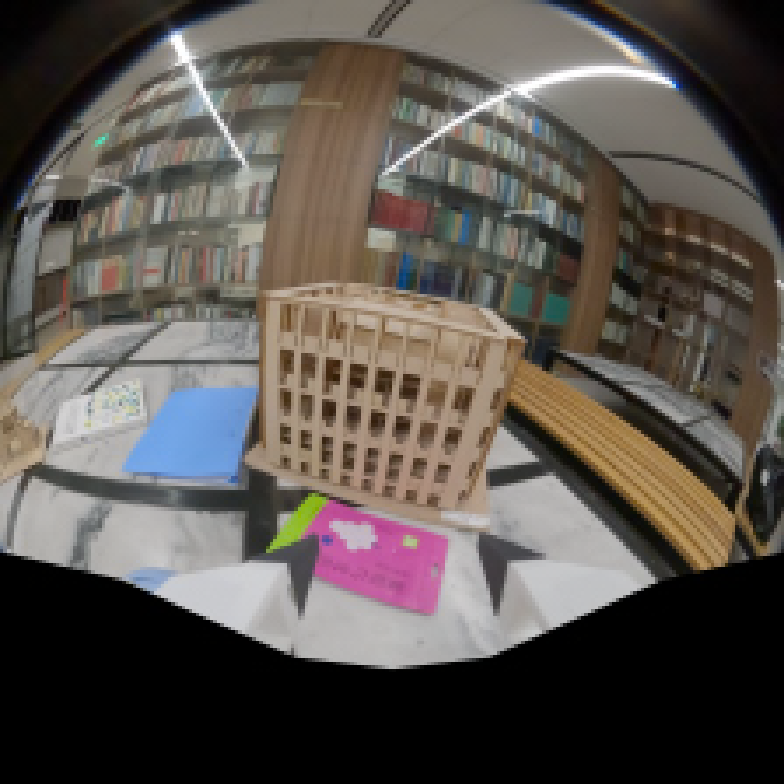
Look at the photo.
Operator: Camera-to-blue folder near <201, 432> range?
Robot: From the lens, the blue folder near <201, 432> is about 19.2in away.
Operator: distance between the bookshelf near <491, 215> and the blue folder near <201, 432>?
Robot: distance from the bookshelf near <491, 215> to the blue folder near <201, 432> is roughly 102.8in
